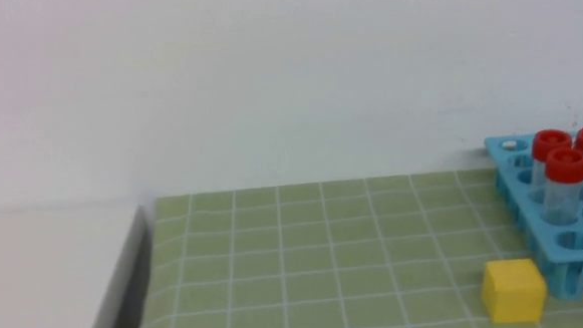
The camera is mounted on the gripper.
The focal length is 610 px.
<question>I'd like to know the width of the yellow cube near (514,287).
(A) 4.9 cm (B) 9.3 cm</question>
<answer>(A) 4.9 cm</answer>
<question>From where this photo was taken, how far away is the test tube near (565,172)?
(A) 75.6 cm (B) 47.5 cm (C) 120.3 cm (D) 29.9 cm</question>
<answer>(B) 47.5 cm</answer>
